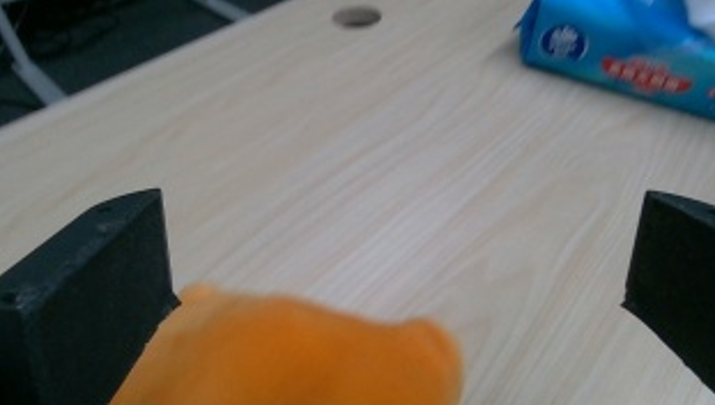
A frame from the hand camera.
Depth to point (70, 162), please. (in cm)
Somewhere near 35.3 cm.
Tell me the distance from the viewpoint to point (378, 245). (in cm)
Looks like 29.0 cm.
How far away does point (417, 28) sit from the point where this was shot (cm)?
Maybe 46.8 cm.
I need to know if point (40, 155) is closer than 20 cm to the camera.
nope
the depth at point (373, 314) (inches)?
The camera is 10.2 in from point (373, 314).
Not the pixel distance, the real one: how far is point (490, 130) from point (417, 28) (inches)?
Around 6.4 in, point to point.
